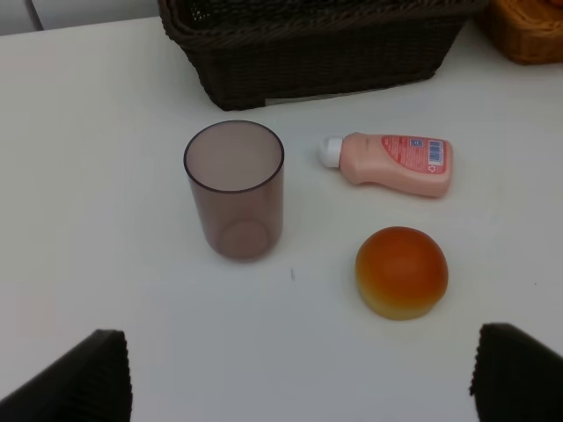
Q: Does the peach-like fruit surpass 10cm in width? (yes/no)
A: No.
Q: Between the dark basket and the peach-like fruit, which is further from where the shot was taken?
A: The dark basket is further away.
